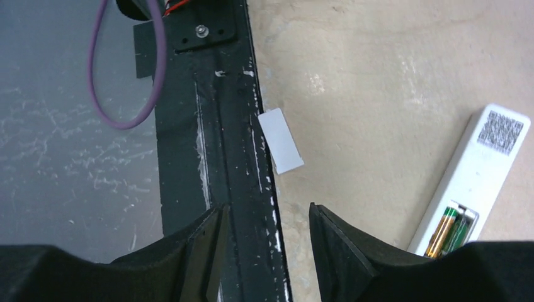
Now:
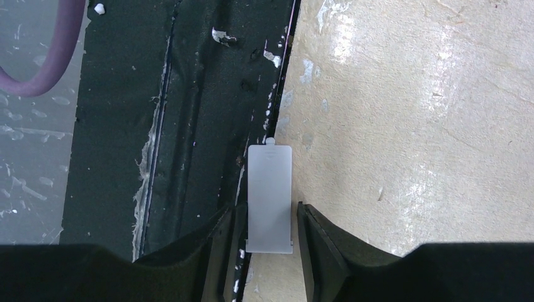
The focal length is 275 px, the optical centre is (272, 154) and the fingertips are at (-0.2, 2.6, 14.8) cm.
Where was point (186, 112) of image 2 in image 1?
[214, 115]
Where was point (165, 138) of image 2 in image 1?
[207, 132]
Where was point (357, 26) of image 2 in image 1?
[283, 44]
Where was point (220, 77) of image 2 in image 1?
[226, 92]
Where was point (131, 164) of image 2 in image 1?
[192, 151]
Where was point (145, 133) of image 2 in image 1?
[195, 132]
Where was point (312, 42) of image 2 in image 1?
[265, 59]
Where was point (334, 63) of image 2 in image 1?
[280, 64]
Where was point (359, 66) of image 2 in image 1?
[292, 60]
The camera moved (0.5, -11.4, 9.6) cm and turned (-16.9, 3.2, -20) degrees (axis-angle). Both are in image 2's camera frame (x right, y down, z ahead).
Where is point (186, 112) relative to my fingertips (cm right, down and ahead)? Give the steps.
In image 1: (214, 115)
Lens distortion: small
Corrected for the turn = (214, 115) rotated by (16.9, -3.2, 20) degrees = (225, 3)
Parallax in y = 3 - 112 = -109 px
Pixels from centre = 3 - 154 = -151 px
Depth = (focal length × move down - pixels from centre × move ahead) / parallax = (275 × (-11.4) - (-151) × 9.6) / (-109) = (-3135 - (-1449.6)) / (-109) = -1685.4 / (-109) = 15.5 cm
Right of the camera = (x - centre x) × depth / focal length = (186 - 272) × 15.5 / 275 = -4.8 cm
Down from the camera = (y - centre y) × depth / focal length = (112 - 154) × 15.5 / 275 = -2.4 cm
From the fingertips = (right, down, depth) - fingertips = (-4.8, -2.4, 15.5) - (-0.2, 2.6, 14.8) = (-4.6, -5.0, 0.7) cm
If I closed now, would that point be between the fingertips? no
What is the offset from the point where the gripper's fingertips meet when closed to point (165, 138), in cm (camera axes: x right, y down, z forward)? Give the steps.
In image 1: (207, 132)
Lens distortion: small
Corrected for the turn = (207, 132) rotated by (16.9, -3.2, 20) degrees = (212, 20)
Parallax in y = 20 - 138 = -118 px
Pixels from centre = 20 - 154 = -134 px
Depth = (focal length × move down - pixels from centre × move ahead) / parallax = (275 × (-11.4) - (-134) × 9.6) / (-118) = (-3135 - (-1286.4)) / (-118) = -1848.6 / (-118) = 15.7 cm
Right of the camera = (x - centre x) × depth / focal length = (165 - 272) × 15.7 / 275 = -6.1 cm
Down from the camera = (y - centre y) × depth / focal length = (138 - 154) × 15.7 / 275 = -0.9 cm
From the fingertips = (right, down, depth) - fingertips = (-6.1, -0.9, 15.7) - (-0.2, 2.6, 14.8) = (-5.9, -3.5, 0.9) cm
If I closed now, would that point be between the fingertips? no
